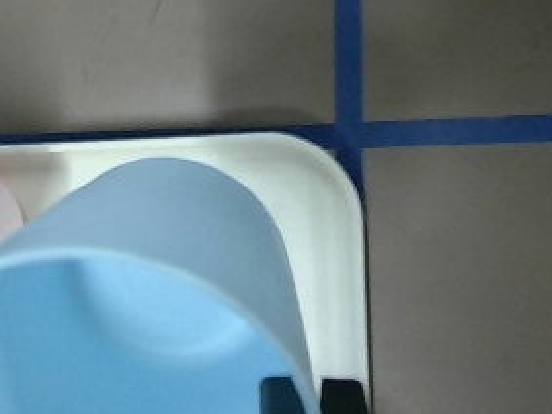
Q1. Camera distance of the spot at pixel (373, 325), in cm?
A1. About 35.6 centimeters

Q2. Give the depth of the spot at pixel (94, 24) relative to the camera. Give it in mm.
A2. About 335 millimeters

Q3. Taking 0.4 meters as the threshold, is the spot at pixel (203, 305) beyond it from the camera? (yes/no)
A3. No

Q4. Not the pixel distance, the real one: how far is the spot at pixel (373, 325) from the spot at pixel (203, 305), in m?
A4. About 0.133 meters

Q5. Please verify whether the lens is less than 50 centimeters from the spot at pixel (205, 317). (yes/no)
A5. Yes

